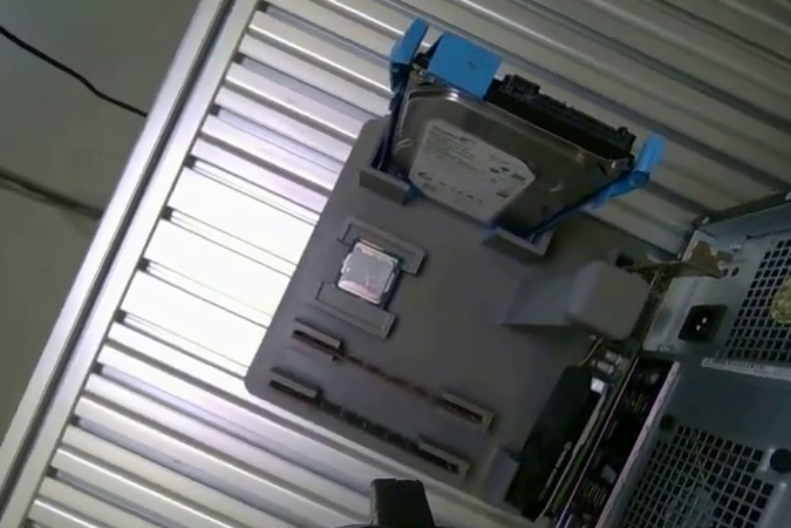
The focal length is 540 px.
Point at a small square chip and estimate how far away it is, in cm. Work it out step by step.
Pixel: (368, 271)
Edge pixels: (343, 261), (393, 284)
Size in the image = sqrt((393 - 343)^2 + (284 - 261)^2) = 55 px
Real size: about 3.6 cm
Depth = focal length * real size / size in the image = 540 * 3.6 / 55 = 35.3 cm
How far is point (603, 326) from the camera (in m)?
0.23
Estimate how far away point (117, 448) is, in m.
0.38
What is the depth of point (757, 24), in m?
0.38
